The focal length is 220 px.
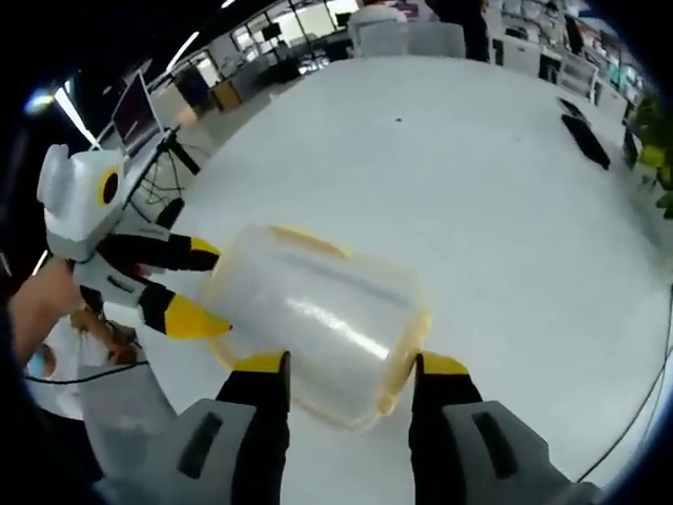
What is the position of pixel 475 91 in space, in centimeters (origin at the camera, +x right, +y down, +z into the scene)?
(29.4, -37.4, 33.4)

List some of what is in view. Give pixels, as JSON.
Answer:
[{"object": "monitor", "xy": [135, 105]}]

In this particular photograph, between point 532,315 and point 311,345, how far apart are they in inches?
8.28

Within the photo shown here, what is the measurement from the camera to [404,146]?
0.29 m

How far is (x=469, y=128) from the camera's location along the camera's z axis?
274 mm

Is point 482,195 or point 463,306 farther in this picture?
point 482,195

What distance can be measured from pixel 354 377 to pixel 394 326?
57mm

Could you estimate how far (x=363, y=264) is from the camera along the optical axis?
0.22 m

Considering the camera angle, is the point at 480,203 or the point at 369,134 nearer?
the point at 480,203

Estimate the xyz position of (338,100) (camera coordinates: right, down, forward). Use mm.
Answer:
(-18, -367, 433)

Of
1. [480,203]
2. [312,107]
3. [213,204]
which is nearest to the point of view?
[480,203]

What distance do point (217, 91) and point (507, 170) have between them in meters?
5.32

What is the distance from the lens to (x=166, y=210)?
397mm

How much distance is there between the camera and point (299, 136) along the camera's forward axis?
1.263 feet

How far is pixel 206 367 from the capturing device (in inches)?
8.31

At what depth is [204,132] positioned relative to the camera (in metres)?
3.16

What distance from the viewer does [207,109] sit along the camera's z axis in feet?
12.29

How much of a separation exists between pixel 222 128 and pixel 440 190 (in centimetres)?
400.3
